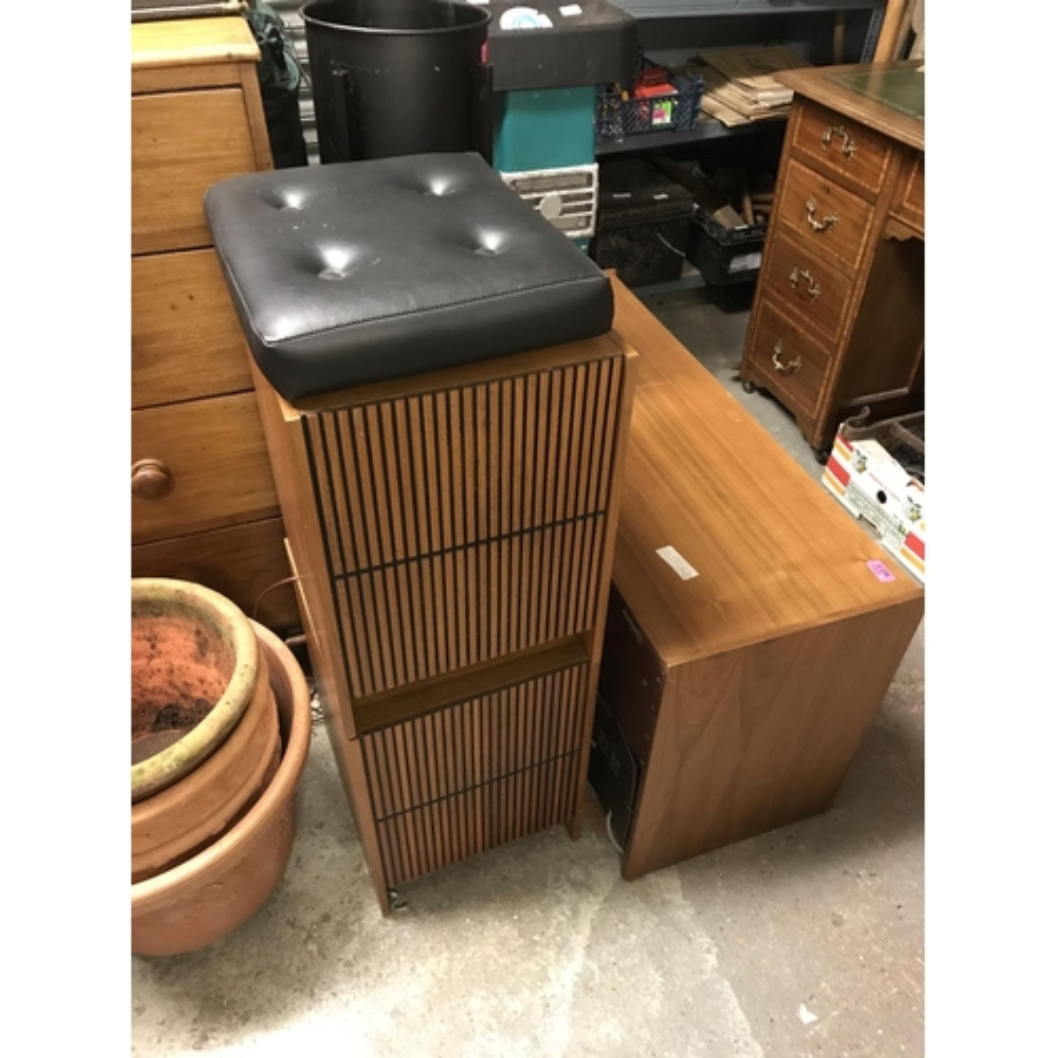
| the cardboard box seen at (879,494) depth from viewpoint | 2.18 m |
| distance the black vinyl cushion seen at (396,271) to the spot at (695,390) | 0.67 m |
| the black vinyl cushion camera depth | 1.21 m |
